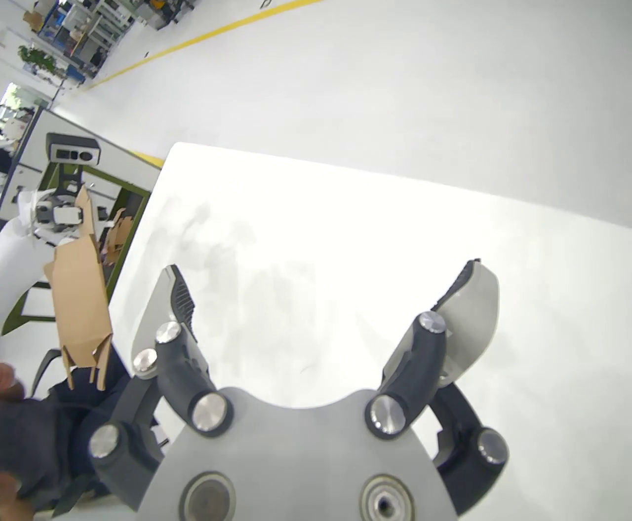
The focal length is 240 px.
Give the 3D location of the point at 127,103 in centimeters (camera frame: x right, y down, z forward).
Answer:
(-242.5, -191.5, 300.7)

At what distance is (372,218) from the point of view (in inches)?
12.68

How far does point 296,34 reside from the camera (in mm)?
1552

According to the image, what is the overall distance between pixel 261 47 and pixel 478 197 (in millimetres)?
2124

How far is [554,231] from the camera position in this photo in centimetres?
21.6

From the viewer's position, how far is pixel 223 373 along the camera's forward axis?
0.404 metres

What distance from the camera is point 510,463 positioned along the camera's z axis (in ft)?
0.637

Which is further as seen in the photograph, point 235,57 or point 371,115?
point 235,57

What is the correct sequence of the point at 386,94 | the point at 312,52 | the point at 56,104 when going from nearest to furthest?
the point at 386,94 < the point at 312,52 < the point at 56,104

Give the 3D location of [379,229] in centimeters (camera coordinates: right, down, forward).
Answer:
(9.5, -2.3, 31.4)

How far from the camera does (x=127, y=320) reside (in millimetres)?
605

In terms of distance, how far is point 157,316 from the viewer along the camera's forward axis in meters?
0.087

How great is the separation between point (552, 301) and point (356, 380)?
22.6 centimetres

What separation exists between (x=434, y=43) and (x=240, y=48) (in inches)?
63.10

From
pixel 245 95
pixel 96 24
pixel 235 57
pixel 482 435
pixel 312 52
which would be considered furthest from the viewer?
pixel 96 24

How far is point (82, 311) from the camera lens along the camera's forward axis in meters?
0.254

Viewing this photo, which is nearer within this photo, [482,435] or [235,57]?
[482,435]

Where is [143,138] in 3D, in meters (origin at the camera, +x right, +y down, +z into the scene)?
(-1.749, -1.142, 2.422)

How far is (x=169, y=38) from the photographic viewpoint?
2879 millimetres

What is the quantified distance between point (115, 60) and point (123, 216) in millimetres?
5087

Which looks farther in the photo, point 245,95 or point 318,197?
point 245,95

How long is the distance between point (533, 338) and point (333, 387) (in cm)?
22.9

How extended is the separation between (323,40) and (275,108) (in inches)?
19.85
